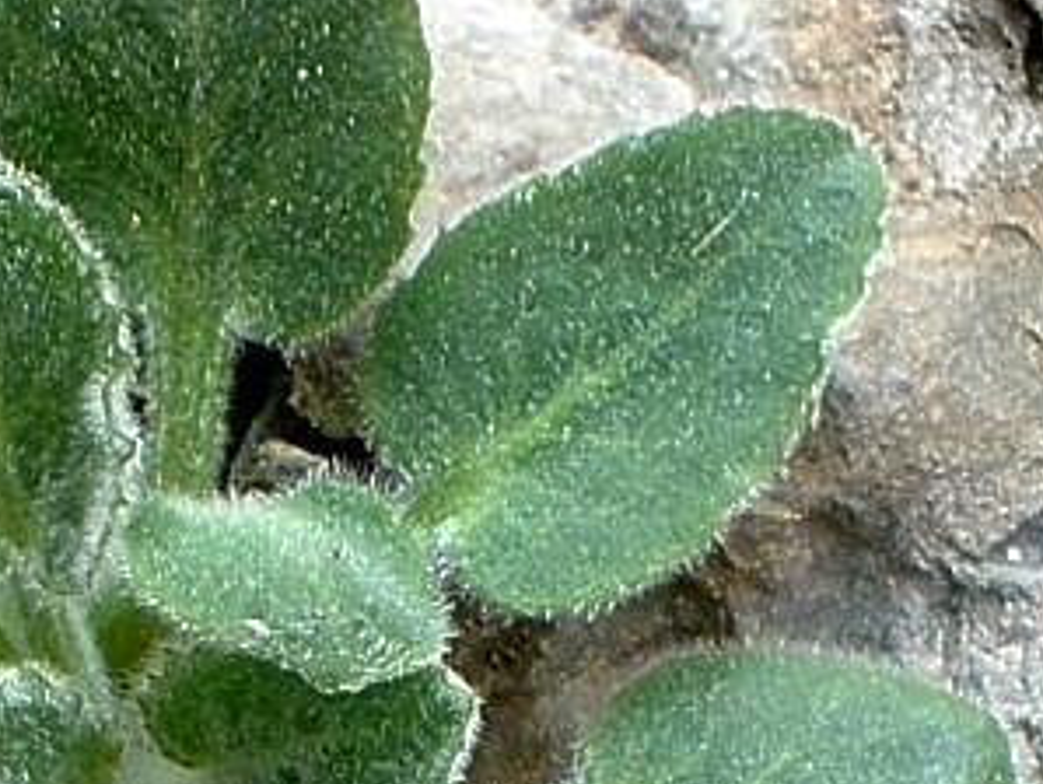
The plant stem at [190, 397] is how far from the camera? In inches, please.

11.5 inches

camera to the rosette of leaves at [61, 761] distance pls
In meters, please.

0.276 meters

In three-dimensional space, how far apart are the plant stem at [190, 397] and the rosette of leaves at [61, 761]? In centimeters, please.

3.2 centimeters

